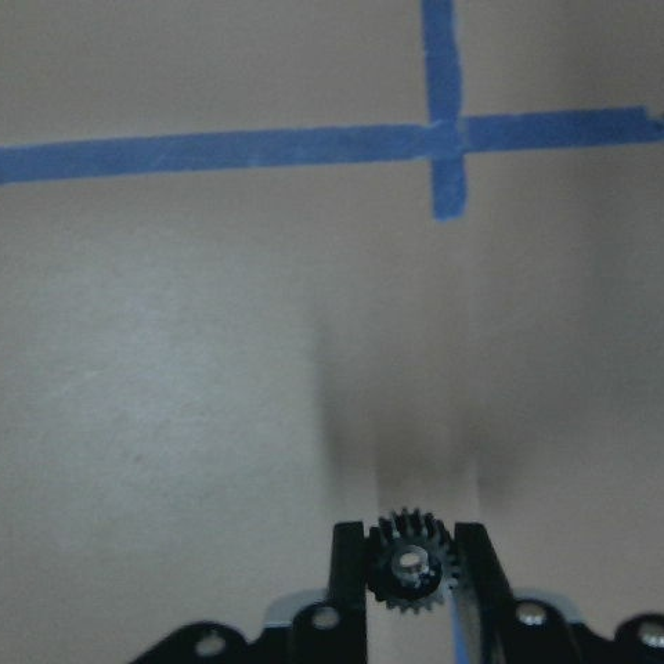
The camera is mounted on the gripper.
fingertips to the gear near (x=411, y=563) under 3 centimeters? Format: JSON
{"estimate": true}
